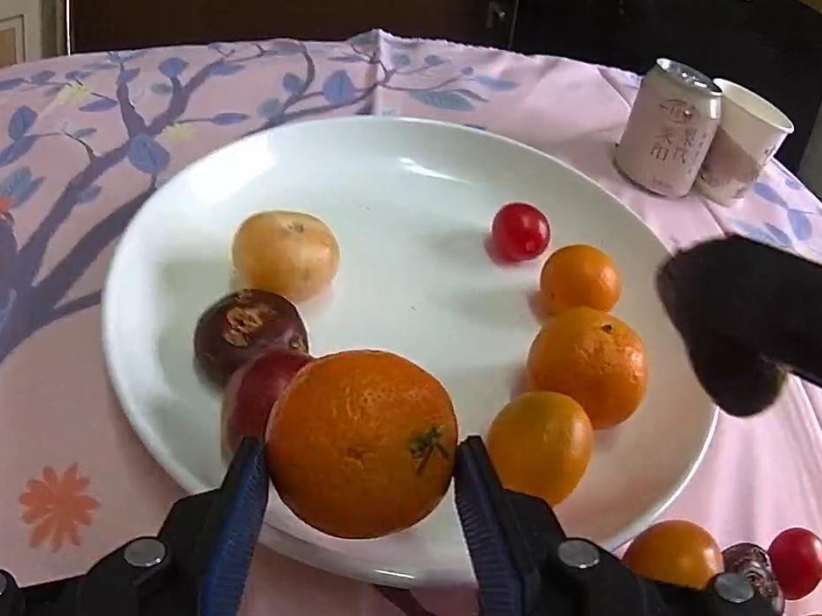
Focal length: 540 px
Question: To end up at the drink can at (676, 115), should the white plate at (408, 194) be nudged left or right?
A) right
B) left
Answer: A)

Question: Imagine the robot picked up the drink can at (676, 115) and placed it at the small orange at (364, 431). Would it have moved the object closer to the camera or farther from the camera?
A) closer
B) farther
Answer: A)

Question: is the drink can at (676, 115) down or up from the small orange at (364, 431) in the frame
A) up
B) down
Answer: A)

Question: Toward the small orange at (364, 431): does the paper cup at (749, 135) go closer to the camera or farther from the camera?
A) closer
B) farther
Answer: A)

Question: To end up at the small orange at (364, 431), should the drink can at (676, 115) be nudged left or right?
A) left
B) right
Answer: A)

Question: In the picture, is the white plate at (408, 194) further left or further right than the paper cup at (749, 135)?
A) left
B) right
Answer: A)

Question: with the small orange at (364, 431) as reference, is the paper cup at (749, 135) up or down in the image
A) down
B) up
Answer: B)

